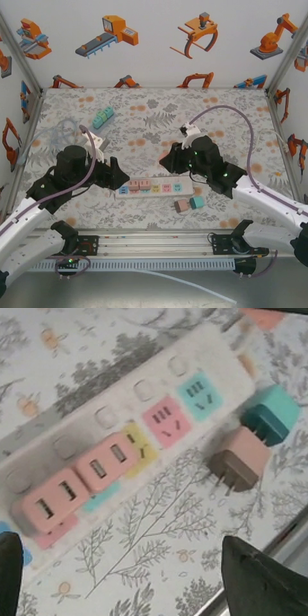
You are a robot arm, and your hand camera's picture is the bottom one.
**Does the camera see the power strip located at (x=166, y=422) at a greater distance than the surface at (x=305, y=462)?
A) No B) Yes**
A)

**Guess how far the surface at (x=143, y=510) is from the lens.
A) 73.0 cm B) 52.0 cm C) 37.0 cm**
C)

**Depth of the surface at (x=80, y=407) from the viewer?
A) 33.2 cm B) 66.8 cm**
A)

**Which is further off, the surface at (x=261, y=547) or the surface at (x=66, y=536)?
A) the surface at (x=66, y=536) B) the surface at (x=261, y=547)**
B)

**What distance is the surface at (x=12, y=428) from the camera at?
A) 13.3 cm B) 33.3 cm C) 8.4 cm D) 21.0 cm**
B)

**Distance of the surface at (x=91, y=437) from the lens?
A) 283.9 cm B) 32.9 cm C) 138.4 cm D) 67.5 cm**
B)

**What's the spatial distance between the surface at (x=305, y=462) and the power strip located at (x=166, y=422)?
A) 185.5 cm B) 85.3 cm C) 39.2 cm D) 18.0 cm**
D)

**If I drew a straight line from the surface at (x=143, y=510) to the surface at (x=12, y=428), how long would it be?
A) 24.7 cm B) 12.6 cm**
B)

